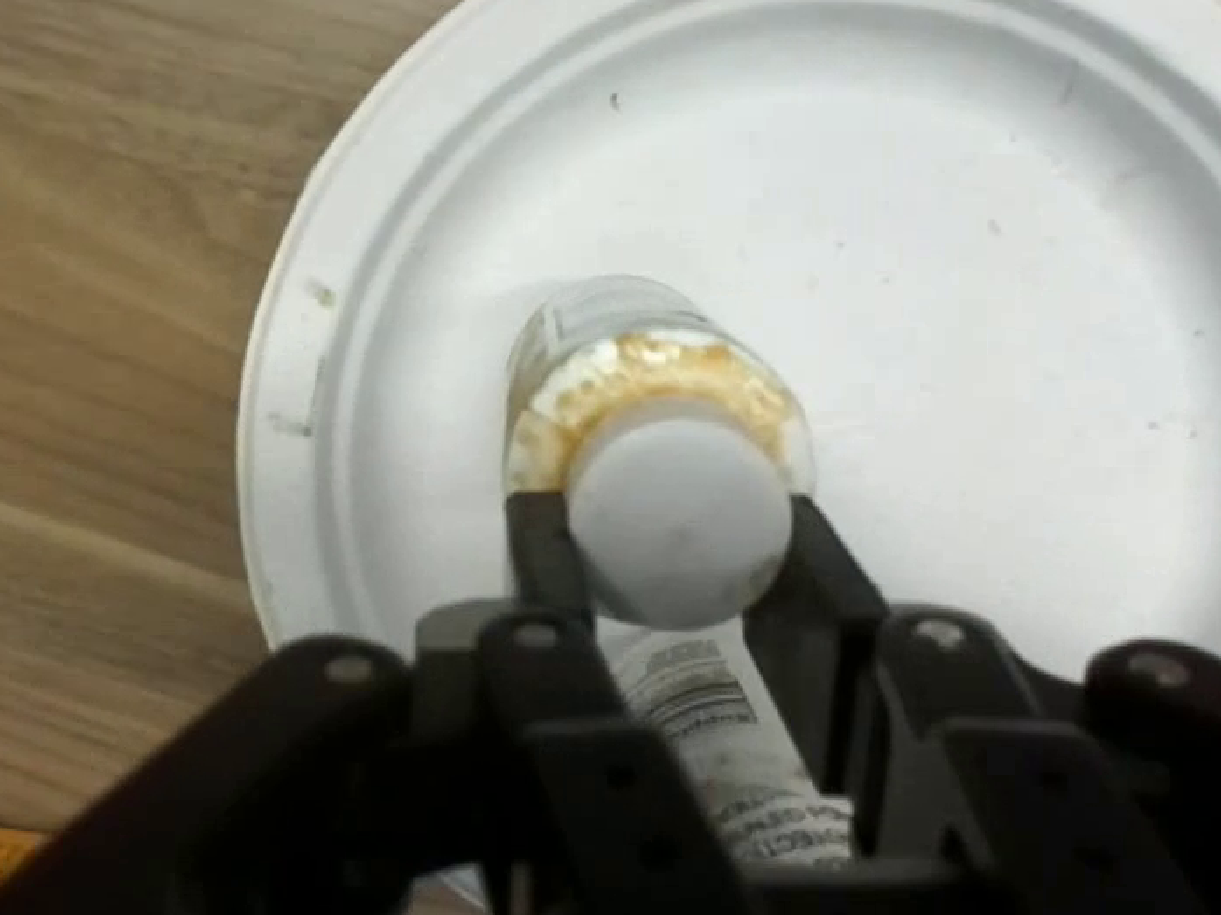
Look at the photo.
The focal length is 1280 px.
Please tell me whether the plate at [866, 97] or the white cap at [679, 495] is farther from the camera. The plate.
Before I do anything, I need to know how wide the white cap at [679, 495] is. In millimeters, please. 26 millimeters.
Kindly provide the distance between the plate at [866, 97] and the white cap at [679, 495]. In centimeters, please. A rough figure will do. 12 centimeters.
